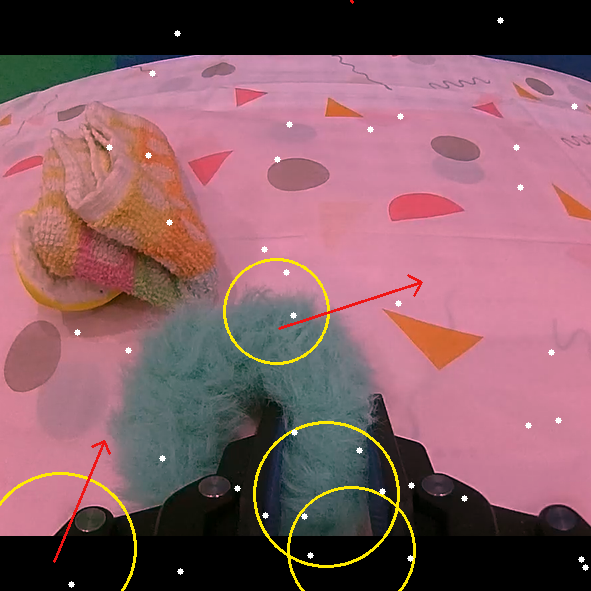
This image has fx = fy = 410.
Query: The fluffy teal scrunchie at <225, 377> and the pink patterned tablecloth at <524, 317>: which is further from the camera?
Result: The pink patterned tablecloth
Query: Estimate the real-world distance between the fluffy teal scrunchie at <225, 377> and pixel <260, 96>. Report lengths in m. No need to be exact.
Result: Approx. 0.25 m
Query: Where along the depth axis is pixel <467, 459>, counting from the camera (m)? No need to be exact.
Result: Approx. 0.11 m
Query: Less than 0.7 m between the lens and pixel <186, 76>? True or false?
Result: True
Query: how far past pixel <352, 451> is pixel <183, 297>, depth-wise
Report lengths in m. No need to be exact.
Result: Approx. 0.05 m
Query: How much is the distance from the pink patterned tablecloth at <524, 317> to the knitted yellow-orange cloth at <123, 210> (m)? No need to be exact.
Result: Approx. 0.15 m
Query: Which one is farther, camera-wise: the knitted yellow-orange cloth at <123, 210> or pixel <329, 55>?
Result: Pixel <329, 55>
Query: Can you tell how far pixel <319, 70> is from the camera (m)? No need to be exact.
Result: Approx. 0.32 m
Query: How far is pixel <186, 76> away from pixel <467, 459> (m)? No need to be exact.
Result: Approx. 0.36 m
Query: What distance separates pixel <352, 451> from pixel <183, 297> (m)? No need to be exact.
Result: Approx. 0.08 m
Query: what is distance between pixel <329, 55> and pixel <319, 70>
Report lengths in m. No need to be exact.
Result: Approx. 0.04 m
